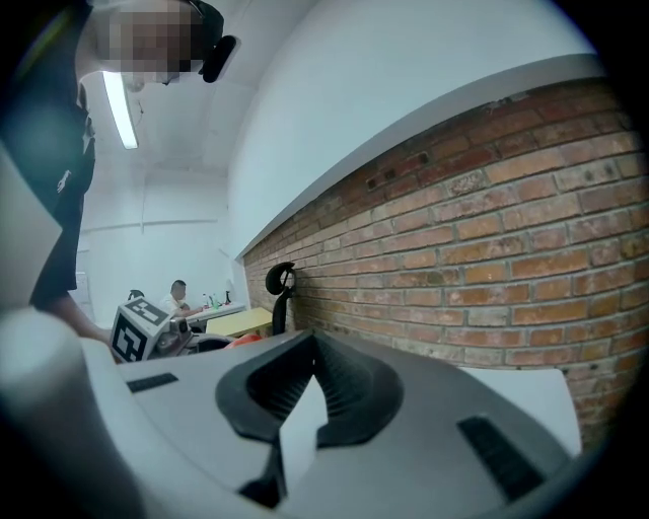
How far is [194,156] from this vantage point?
5.550 ft

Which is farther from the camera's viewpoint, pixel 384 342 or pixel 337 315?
pixel 337 315

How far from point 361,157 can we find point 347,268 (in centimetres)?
40.7

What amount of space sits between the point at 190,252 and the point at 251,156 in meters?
1.62

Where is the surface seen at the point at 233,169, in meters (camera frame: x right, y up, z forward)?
(-1.216, 1.238, 1.792)

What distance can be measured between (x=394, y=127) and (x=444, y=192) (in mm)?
211

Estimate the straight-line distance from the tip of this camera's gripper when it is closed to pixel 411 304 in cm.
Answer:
43.8

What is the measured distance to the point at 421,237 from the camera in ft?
1.28

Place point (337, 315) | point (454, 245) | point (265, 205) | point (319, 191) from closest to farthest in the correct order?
point (454, 245)
point (319, 191)
point (337, 315)
point (265, 205)

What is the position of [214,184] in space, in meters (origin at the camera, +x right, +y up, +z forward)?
(-1.761, 1.216, 2.091)

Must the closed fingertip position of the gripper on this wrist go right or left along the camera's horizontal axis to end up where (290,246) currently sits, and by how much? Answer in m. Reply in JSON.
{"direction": "left", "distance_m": 0.190}

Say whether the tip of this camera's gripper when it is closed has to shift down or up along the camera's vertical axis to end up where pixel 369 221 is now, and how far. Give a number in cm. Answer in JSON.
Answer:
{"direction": "up", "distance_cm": 18.4}

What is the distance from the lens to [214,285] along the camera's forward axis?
6.236 ft

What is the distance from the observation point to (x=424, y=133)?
32.3 cm

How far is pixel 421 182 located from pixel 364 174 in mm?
209

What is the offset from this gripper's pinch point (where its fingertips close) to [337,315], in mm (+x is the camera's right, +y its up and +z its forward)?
(81, -214, 579)

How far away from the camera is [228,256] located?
210.1 cm

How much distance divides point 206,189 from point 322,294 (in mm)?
2583

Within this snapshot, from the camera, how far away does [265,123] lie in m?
0.86

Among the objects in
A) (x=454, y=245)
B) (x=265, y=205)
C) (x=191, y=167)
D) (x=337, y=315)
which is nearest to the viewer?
(x=454, y=245)

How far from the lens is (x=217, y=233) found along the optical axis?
2.05m

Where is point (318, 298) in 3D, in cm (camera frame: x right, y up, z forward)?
(-1.2, -20.8, 78.1)

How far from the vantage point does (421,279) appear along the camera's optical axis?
1.312ft

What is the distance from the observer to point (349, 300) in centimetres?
62.4

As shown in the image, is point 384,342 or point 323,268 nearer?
point 384,342

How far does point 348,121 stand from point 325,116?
137 mm

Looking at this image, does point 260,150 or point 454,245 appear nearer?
point 454,245
